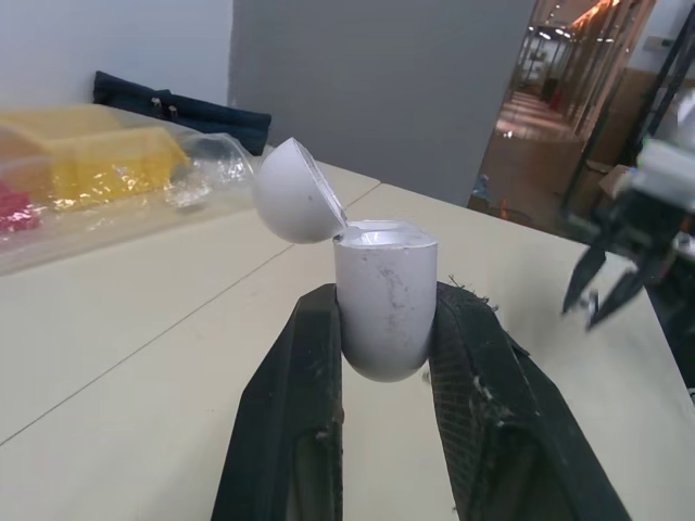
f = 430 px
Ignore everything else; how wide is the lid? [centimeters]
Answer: 1.6 centimeters
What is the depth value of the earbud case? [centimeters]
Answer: 7.8 centimeters
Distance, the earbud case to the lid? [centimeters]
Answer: 2.9 centimeters
